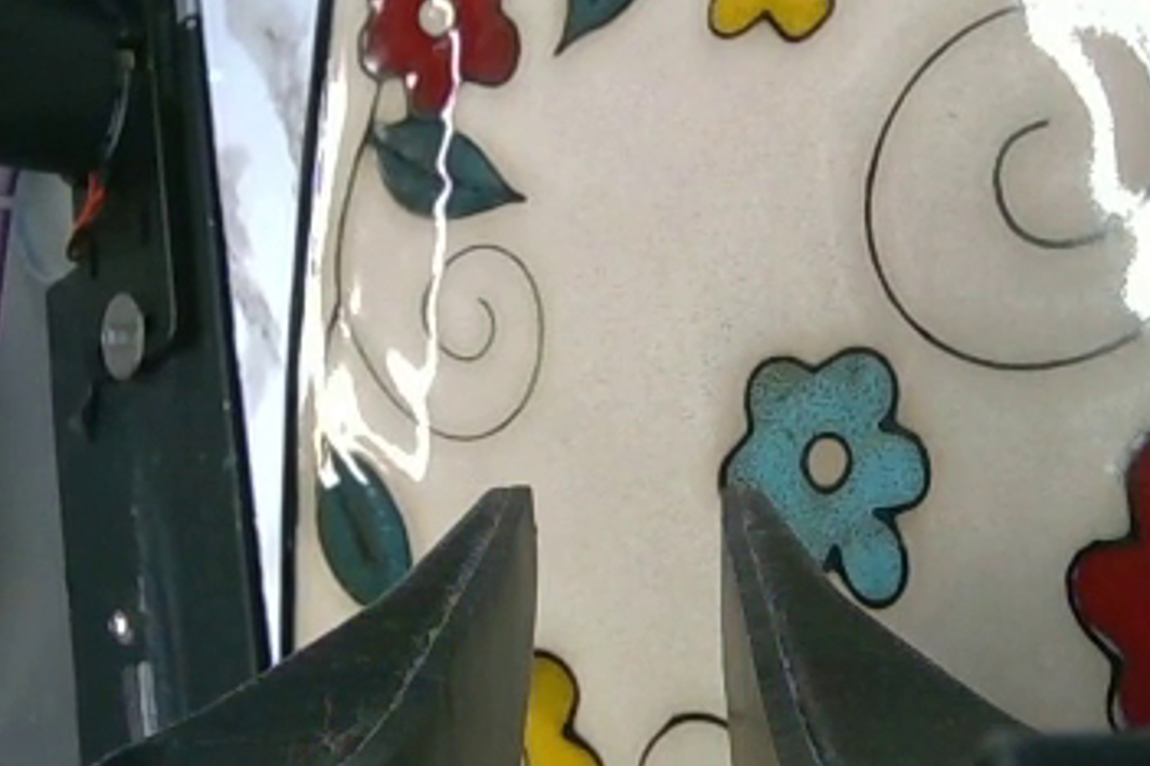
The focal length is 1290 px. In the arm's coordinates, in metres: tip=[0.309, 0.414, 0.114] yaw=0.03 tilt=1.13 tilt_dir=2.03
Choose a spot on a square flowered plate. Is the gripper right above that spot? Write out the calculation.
Square flowered plate: at (1000, 80)
Spot straight below the gripper: (833, 509)
Gap right in the picture ≈ 0.029 m
Gap up in the picture ≈ 0.055 m
Picture right, in the arm's axes = (cos(yaw), sin(yaw)) = (cos(0.03), sin(0.03)) = (1.000, 0.030)
Picture up, in the arm's axes = (-sin(yaw), cos(yaw)) = (-0.030, 1.000)
Move = gap right · picture right + gap up · picture up = 0.029 · (1.000, 0.030) + 0.055 · (-0.030, 1.000) = (0.027, 0.056) m
Target = tip + move = (0.309, 0.414) + (0.027, 0.056) = (0.336, 0.470) m
Distance to move = √(0.027² + 0.056²) = 0.062 m
Lined up (within 0.02 m)? 0.062 ≥ 0.02, so no
